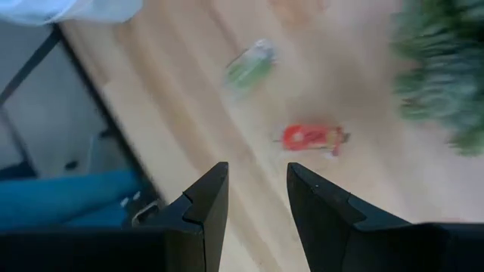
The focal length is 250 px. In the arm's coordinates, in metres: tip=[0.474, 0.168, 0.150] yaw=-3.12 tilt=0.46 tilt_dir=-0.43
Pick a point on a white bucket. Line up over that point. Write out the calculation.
White bucket: pixel (24, 11)
Spot straight below the gripper: (311, 132)
Gap right in the picture ≈ -0.210 m
Gap up in the picture ≈ 0.103 m
Picture right, in the arm's axes = (cos(yaw), sin(yaw)) = (cos(-3.12), sin(-3.12)) = (-1.000, -0.022)
Picture up, in the arm's axes = (-sin(yaw), cos(yaw)) = (0.022, -1.000)
Move = gap right × picture right + gap up × picture up = -0.210 × (-1.000, -0.022) + 0.103 × (0.022, -1.000) = (0.212, -0.098) m
Target = tip + move = (0.474, 0.168) + (0.212, -0.098) = (0.686, 0.070) m
Length of the move = √(0.212² + (-0.098)²) = 0.234 m
Lined up before moving (within 0.02 m)? 0.234 ≥ 0.02, so no
